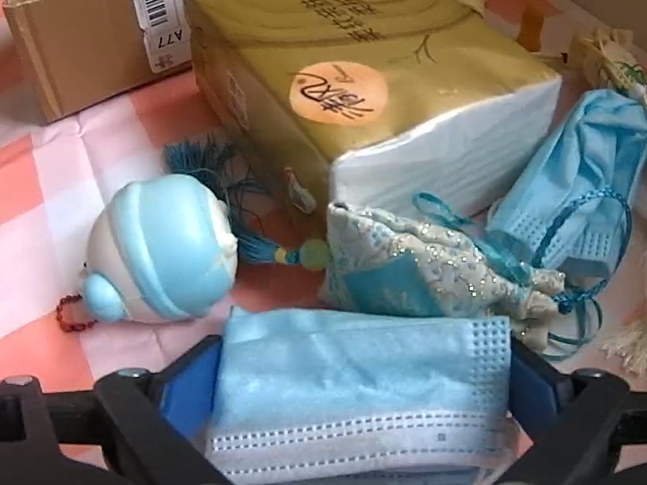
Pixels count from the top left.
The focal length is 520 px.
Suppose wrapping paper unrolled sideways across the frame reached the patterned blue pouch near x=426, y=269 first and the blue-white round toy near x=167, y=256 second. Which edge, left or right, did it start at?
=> Right.
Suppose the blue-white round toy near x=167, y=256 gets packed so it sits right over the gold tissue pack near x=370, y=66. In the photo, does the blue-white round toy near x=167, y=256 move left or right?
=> Right.
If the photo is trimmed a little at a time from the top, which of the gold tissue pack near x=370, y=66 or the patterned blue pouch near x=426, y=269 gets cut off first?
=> The gold tissue pack.
